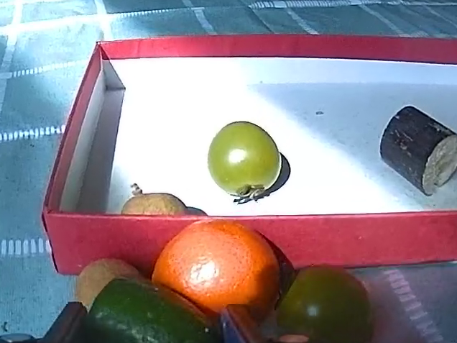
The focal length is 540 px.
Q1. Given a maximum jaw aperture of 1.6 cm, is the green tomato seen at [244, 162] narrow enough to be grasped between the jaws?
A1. no

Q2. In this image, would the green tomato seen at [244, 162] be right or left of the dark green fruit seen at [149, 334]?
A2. right

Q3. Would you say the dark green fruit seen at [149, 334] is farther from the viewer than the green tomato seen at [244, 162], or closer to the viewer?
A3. closer

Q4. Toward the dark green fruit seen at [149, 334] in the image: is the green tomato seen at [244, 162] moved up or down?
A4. down

